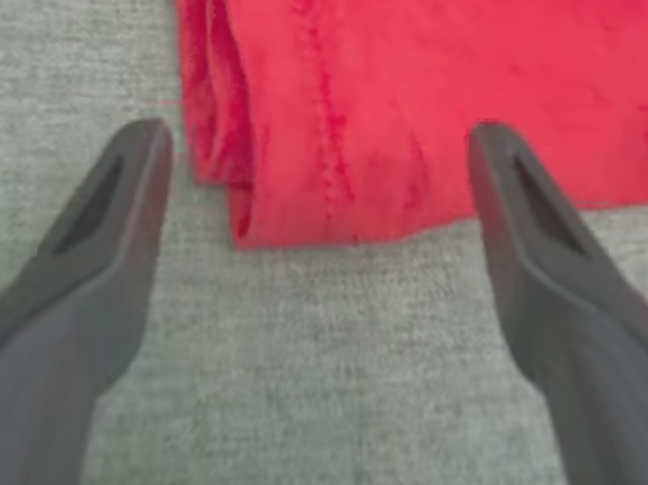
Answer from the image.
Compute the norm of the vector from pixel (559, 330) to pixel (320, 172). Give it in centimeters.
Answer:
around 5.4cm
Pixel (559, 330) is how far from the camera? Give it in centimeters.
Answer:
around 7.8cm
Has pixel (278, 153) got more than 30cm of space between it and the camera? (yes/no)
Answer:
no
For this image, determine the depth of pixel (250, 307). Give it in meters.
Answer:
around 0.126m
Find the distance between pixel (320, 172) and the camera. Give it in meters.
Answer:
around 0.123m
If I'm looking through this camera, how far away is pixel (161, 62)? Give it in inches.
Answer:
around 5.0in
